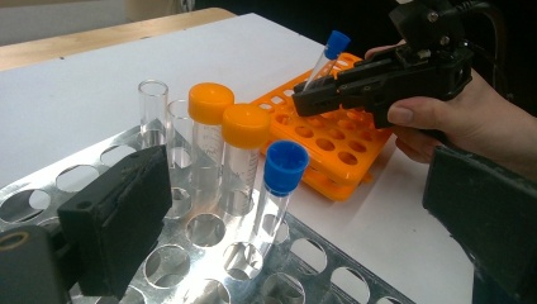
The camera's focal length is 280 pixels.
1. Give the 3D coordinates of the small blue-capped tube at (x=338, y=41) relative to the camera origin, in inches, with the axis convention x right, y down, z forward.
[2.3, -3.5, 8.7]
